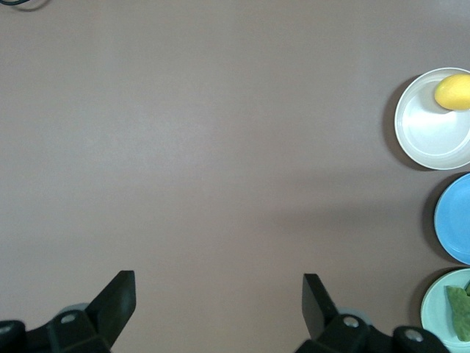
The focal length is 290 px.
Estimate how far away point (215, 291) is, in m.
0.61
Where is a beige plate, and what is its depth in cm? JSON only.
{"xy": [429, 132], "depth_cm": 57.1}
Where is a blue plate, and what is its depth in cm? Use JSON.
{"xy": [454, 220], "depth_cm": 57.9}
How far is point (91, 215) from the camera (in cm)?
60.6
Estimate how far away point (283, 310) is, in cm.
61.4
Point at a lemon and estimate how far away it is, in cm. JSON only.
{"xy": [453, 91], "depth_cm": 51.7}
